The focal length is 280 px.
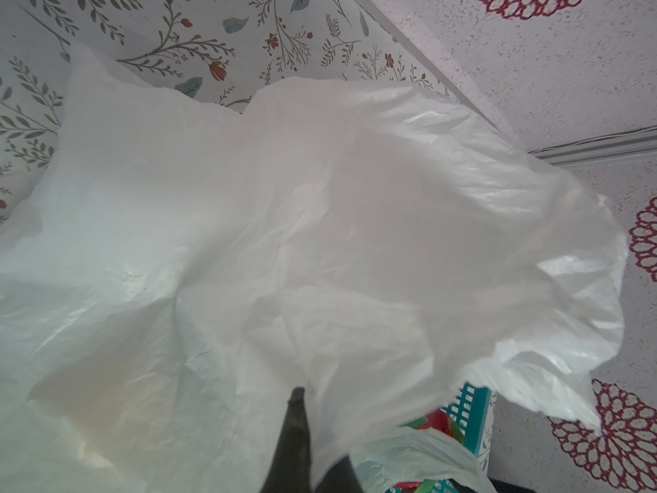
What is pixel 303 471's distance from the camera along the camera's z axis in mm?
61

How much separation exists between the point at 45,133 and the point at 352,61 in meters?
0.32

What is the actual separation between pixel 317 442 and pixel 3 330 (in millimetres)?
219

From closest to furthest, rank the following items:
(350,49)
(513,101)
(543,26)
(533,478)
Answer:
(350,49), (543,26), (513,101), (533,478)

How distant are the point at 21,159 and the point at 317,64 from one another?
285 millimetres

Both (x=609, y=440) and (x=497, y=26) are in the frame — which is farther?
(x=609, y=440)

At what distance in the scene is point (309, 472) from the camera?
0.06 meters

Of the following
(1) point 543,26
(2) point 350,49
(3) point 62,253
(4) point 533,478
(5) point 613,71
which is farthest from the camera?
(4) point 533,478

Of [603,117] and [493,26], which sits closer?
[493,26]

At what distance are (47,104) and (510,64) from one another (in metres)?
0.62

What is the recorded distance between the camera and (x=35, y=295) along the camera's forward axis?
17.0 cm

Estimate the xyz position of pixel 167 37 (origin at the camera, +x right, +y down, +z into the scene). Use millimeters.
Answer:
(-142, -173, 235)

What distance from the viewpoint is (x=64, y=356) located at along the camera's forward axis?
17.6 centimetres

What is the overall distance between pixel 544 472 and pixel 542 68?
2.477 feet

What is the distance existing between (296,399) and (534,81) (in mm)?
650

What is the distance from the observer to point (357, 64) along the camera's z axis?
0.36 meters

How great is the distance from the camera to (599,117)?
56.6 cm

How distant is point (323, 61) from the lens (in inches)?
12.84

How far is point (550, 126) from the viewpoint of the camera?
61.1cm

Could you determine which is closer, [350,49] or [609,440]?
[350,49]

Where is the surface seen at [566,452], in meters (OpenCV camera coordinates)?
(0.494, 0.401, 0.600)

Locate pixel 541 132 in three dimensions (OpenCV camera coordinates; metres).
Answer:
(0.474, -0.237, 0.634)

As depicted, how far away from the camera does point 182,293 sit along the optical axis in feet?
0.65
